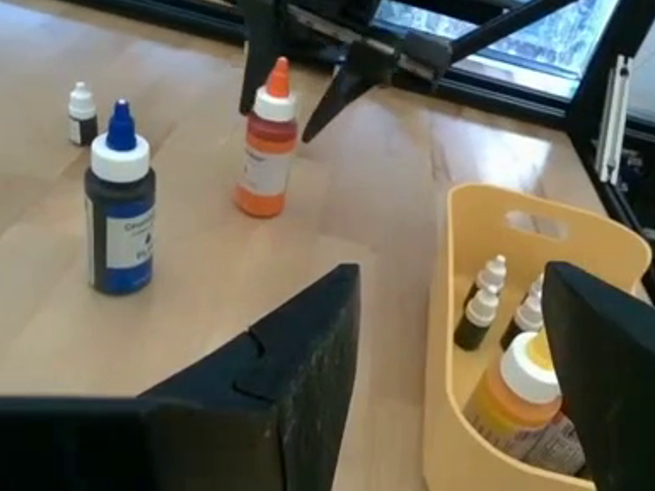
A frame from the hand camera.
1. which way does the yellow plastic bin @ column 466, row 466 need to move to get to the blue bottle @ column 120, row 178? left or right?
Left
2. Please say whether the red-labelled bottle @ column 272, row 118 appears left or right of the smaller bottle @ column 82, row 108 in the photo.
Right
3. Vertically in the frame, which direction is the yellow plastic bin @ column 466, row 466 from the blue bottle @ column 120, row 178: down or up?
Down
4. If a person carried the blue bottle @ column 120, row 178 to the smaller bottle @ column 82, row 108, would they be moving it farther from the camera or closer to the camera?
Farther
